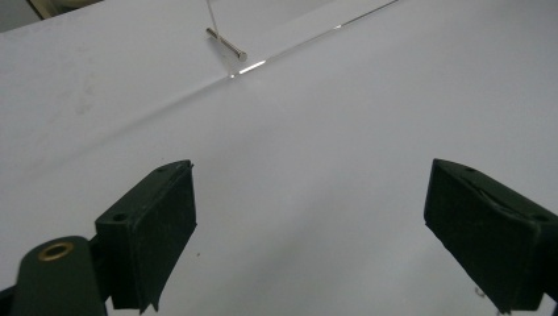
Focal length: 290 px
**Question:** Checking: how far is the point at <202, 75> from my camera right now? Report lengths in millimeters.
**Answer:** ~248mm

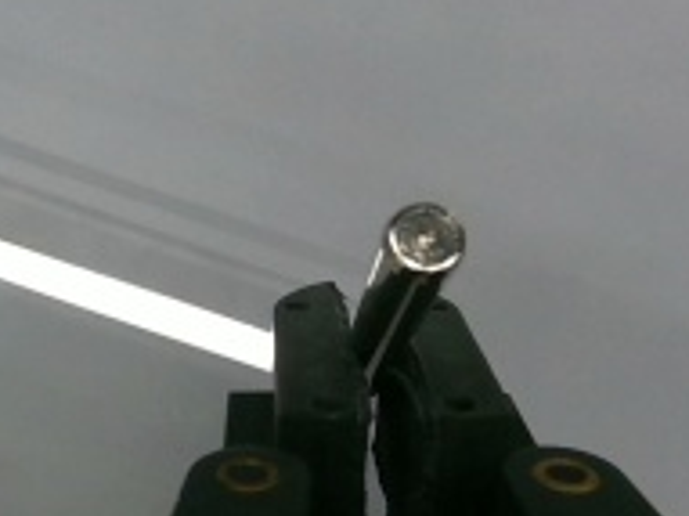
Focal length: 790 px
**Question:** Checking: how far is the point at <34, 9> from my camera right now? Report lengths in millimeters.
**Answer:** ~170mm

